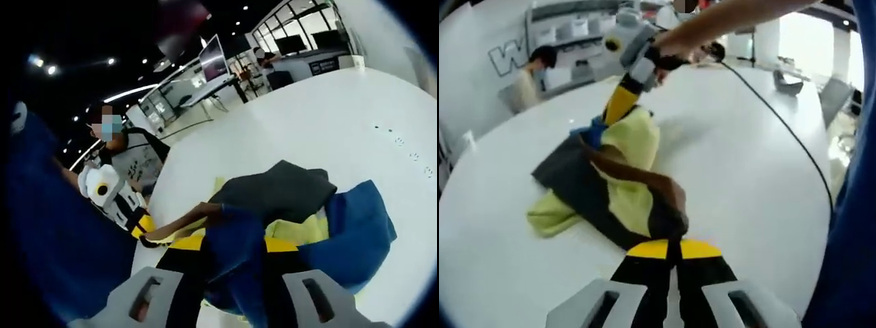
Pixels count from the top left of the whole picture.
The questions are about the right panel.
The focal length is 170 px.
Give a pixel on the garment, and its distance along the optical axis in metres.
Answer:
[615, 182], 0.155 metres

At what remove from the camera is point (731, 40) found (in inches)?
157.60

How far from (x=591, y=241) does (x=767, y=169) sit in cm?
24.2

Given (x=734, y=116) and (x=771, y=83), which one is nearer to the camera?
(x=734, y=116)

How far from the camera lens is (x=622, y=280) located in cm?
6.4

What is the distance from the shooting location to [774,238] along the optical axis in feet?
0.435

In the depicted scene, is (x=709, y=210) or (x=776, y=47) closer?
(x=709, y=210)

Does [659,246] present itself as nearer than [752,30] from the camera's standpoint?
Yes

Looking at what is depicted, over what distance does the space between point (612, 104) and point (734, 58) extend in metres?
2.193

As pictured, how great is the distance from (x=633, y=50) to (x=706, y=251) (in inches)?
10.77

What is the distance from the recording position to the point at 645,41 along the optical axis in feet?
0.722

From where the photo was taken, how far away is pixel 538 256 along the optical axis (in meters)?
0.139

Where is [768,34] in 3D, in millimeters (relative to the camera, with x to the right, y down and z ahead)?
(3256, -3936, 3415)

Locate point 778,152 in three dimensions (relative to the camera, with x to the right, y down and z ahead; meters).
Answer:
(0.201, -0.018, 0.243)

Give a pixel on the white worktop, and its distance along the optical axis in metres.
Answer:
[751,178], 0.206 metres

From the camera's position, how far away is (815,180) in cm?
17.8

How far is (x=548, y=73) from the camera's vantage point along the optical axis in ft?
5.456

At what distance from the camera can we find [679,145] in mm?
285

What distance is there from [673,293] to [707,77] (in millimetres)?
969
